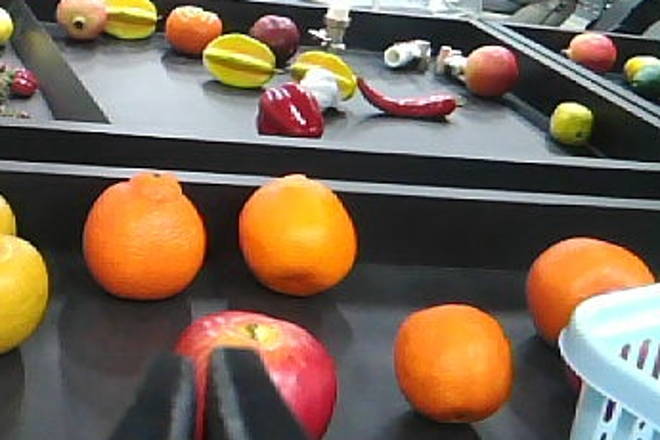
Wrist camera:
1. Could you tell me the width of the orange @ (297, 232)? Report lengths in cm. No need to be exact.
9 centimeters
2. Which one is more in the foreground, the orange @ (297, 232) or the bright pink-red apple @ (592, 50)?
The orange
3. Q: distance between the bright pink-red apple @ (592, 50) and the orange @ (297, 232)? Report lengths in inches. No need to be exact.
43 inches
